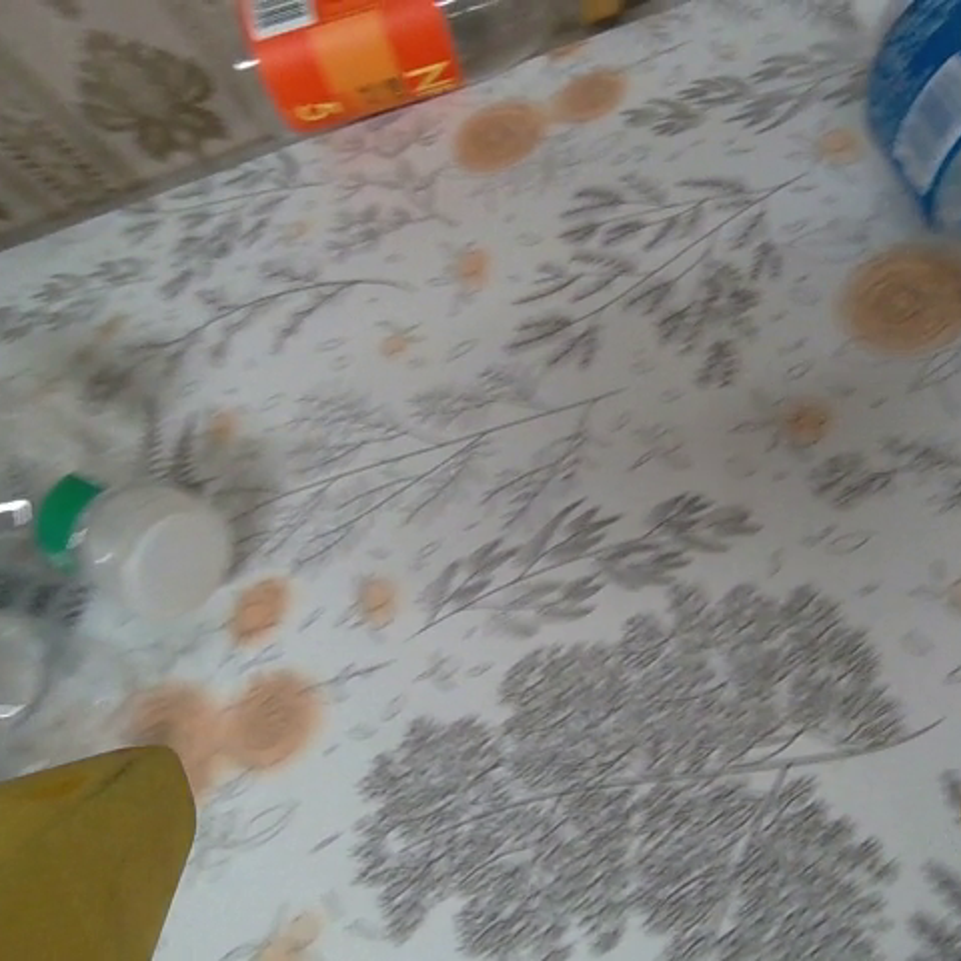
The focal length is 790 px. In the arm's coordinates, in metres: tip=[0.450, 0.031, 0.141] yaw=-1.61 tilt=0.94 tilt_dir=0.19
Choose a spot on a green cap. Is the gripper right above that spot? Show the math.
Green cap: at (75, 491)
Where the gripper would land: (719, 824)
Offset right in the image ≈ -0.187 m
Offset up in the image ≈ 0.100 m
Image right, in the arm's axes = (cos(yaw), sin(yaw)) = (cos(-1.61), sin(-1.61)) = (-0.039, -0.999)
Image up, in the arm's axes = (-sin(yaw), cos(yaw)) = (0.999, -0.039)
Move = offset right × image right + offset up × image up = -0.187 × (-0.039, -0.999) + 0.100 × (0.999, -0.039) = (0.107, 0.183) m
Goal = tip + move = (0.450, 0.031) + (0.107, 0.183) = (0.557, 0.214) m
Distance to move = √(0.107² + 0.183²) = 0.212 m
Lined up (within 0.02 m)? 0.212 ≥ 0.02, so no
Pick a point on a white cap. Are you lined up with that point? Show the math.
White cap: at (155, 549)
Where the gripper would land: (719, 824)
Offset right in the image ≈ -0.157 m
Offset up in the image ≈ 0.080 m
Image right, in the arm's axes = (cos(yaw), sin(yaw)) = (cos(-1.61), sin(-1.61)) = (-0.039, -0.999)
Image up, in the arm's axes = (-sin(yaw), cos(yaw)) = (0.999, -0.039)
Move = offset right × image right + offset up × image up = -0.157 × (-0.039, -0.999) + 0.080 × (0.999, -0.039) = (0.086, 0.154) m
Goal = tip + move = (0.450, 0.031) + (0.086, 0.154) = (0.536, 0.185) m
Distance to move = √(0.086² + 0.154²) = 0.176 m
Lined up (within 0.02 m)? 0.176 ≥ 0.02, so no
